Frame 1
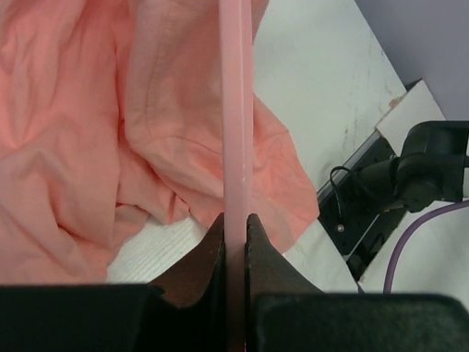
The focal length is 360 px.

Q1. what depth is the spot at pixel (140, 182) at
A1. The depth is 30.7 cm.

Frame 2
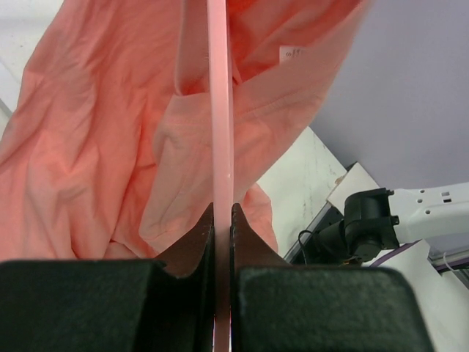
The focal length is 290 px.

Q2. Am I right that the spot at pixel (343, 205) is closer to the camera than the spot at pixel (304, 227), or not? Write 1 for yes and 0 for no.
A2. 0

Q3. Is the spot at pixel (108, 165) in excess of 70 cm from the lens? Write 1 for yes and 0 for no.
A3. 0

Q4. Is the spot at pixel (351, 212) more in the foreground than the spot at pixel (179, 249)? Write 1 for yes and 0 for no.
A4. 0

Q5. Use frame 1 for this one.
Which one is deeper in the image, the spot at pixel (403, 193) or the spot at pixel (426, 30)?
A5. The spot at pixel (426, 30), I'd say.

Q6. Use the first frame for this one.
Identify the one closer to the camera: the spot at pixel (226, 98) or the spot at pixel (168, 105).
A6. the spot at pixel (226, 98)

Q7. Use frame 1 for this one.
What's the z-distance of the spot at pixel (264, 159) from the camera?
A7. I'd estimate 38.9 cm.

